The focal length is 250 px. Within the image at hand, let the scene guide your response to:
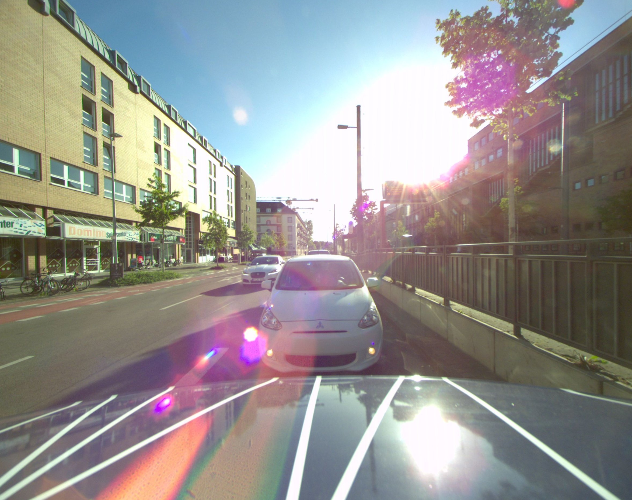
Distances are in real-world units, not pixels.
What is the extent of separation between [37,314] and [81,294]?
15.7ft

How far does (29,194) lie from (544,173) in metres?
50.2

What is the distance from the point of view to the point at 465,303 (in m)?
3.33

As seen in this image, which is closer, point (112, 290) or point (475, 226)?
point (112, 290)

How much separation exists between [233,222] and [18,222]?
3793 centimetres

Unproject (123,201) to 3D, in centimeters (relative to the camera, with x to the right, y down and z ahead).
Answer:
(-1715, -430, 2216)

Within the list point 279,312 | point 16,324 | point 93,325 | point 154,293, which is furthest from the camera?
point 154,293

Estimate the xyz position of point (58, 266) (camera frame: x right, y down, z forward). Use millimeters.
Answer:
(-18033, 1162, 17435)

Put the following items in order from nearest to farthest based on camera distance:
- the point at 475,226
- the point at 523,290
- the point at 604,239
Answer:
the point at 523,290 < the point at 604,239 < the point at 475,226

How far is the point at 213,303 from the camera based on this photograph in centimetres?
856

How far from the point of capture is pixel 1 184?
13699 millimetres

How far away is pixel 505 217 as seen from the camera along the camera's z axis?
1659cm

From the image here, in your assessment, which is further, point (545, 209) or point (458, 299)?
point (545, 209)

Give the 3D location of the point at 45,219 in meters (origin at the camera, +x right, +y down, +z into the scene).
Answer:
(-17.42, -1.97, 16.07)

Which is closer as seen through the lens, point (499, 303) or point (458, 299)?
point (499, 303)

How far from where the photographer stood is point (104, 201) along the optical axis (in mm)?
20035

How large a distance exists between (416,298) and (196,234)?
3650cm

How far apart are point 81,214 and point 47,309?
13.9 m

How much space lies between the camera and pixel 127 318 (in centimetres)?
689

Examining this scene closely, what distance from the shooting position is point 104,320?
265 inches

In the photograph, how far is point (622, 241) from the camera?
21.5m

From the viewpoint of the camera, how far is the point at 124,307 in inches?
334

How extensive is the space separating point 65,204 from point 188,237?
17.8 m
